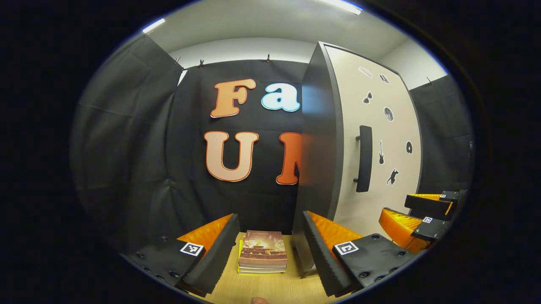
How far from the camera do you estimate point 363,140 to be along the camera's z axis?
0.20 metres

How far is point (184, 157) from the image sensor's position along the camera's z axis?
2.352 feet

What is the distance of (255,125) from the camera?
0.72m

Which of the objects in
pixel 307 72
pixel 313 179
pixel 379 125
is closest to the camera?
pixel 379 125

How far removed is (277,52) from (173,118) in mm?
974

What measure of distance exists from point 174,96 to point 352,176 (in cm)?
113.3

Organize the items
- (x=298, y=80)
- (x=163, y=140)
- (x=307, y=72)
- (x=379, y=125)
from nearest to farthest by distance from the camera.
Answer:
(x=379, y=125)
(x=307, y=72)
(x=163, y=140)
(x=298, y=80)

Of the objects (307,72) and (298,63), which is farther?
(298,63)

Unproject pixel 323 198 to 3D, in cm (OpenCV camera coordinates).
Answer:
(13.0, 11.8, 28.6)

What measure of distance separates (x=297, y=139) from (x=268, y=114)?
232 millimetres

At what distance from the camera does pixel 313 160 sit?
403 millimetres

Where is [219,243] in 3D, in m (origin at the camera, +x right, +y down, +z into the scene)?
(-0.039, 0.080, 0.080)

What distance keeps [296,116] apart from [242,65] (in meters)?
0.62

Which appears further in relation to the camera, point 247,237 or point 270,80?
point 270,80

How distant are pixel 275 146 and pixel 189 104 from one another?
26.04 inches

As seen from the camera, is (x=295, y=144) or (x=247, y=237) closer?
(x=247, y=237)

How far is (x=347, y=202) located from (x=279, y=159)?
0.48 metres

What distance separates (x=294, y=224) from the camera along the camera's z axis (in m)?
0.52

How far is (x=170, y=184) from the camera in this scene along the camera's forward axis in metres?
0.67

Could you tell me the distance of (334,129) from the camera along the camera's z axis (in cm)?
25.9

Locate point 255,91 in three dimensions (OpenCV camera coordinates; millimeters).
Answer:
(-86, -440, 754)

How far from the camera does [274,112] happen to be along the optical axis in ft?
2.40

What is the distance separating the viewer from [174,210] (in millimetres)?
646
